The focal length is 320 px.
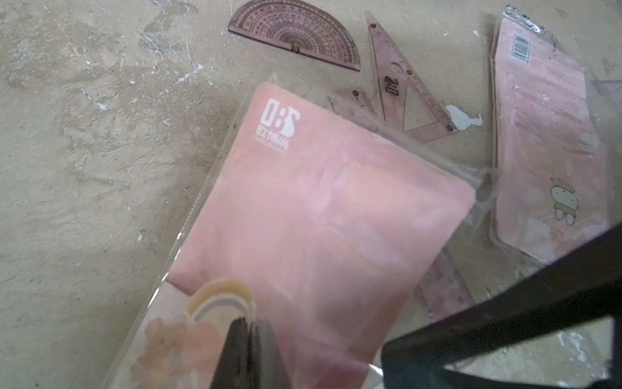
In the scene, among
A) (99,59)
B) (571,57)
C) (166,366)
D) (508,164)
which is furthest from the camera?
(571,57)

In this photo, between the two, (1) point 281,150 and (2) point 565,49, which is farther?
(2) point 565,49

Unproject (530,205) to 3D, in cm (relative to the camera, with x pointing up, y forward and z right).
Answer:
(-0.5, 23.3, 13.6)

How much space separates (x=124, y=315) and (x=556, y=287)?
0.475ft

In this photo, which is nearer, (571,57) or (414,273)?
(414,273)

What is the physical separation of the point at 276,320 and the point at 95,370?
74 millimetres

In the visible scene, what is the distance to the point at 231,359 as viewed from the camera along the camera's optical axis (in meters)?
0.08

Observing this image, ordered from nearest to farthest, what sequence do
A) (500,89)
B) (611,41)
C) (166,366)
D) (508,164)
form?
(166,366)
(508,164)
(500,89)
(611,41)

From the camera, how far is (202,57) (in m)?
0.19

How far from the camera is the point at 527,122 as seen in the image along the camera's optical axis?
0.27 metres

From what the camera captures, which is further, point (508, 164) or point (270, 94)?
point (508, 164)

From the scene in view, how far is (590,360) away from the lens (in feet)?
0.69

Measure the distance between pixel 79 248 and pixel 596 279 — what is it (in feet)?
0.57

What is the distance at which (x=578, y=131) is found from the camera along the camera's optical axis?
295mm

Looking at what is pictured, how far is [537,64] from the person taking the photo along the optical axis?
31.5cm

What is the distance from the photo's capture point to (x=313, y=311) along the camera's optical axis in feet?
0.39

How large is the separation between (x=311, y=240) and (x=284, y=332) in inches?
1.24

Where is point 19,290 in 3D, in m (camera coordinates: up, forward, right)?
(-0.037, 0.114, -0.118)

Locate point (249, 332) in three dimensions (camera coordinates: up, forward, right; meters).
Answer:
(-0.037, 0.093, -0.018)

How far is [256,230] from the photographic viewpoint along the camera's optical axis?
0.12 metres

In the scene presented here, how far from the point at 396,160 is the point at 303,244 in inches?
1.61

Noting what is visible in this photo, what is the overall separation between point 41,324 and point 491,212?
246mm

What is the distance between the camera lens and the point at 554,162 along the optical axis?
265mm
